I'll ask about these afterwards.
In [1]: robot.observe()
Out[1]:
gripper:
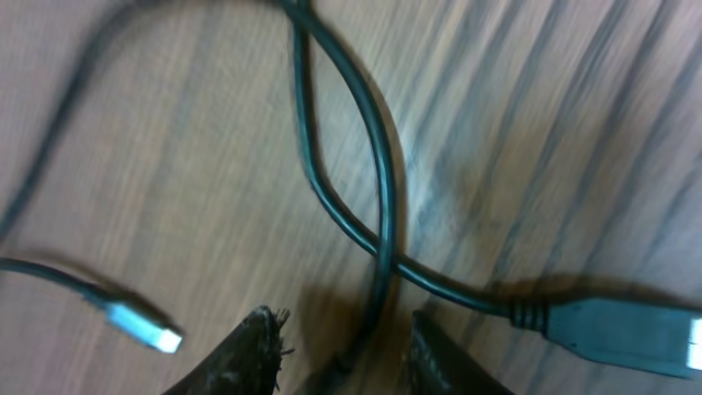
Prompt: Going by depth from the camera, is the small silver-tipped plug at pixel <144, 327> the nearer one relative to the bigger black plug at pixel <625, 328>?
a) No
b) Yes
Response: a

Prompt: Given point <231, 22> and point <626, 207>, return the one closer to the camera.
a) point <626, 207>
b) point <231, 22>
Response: a

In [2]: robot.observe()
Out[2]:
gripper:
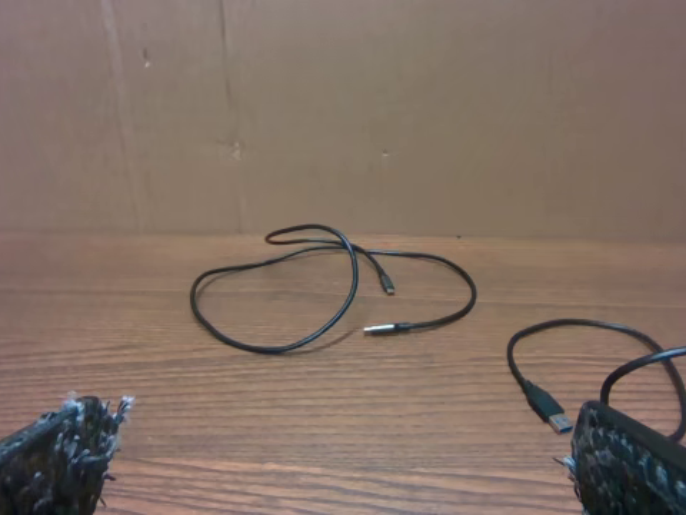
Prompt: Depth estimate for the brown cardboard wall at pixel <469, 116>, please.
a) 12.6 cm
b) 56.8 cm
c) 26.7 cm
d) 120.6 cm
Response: b

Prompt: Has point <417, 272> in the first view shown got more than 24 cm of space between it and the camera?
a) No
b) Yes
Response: a

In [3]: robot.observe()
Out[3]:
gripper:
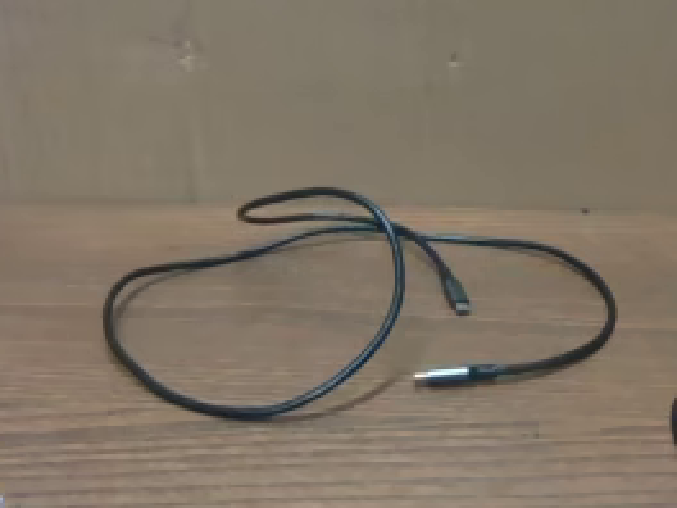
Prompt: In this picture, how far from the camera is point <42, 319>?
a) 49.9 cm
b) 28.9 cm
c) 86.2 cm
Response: a

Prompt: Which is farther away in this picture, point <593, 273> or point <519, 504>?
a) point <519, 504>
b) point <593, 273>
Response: b

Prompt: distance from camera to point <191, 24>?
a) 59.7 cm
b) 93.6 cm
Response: a

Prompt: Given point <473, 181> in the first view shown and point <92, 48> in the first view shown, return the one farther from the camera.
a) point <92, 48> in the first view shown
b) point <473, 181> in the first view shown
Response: a

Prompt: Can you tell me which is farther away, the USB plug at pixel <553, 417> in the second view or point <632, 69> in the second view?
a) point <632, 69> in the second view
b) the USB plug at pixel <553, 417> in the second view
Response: a

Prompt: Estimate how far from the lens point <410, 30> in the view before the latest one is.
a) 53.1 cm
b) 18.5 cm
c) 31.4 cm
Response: a

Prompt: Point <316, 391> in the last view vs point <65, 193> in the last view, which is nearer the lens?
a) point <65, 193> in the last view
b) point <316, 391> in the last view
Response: b

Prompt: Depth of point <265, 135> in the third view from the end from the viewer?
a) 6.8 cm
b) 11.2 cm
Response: b

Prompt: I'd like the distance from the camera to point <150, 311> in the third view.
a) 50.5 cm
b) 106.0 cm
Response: a

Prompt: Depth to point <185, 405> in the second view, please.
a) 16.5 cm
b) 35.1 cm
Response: b

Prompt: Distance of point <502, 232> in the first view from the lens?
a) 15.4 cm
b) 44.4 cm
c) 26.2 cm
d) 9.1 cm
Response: d

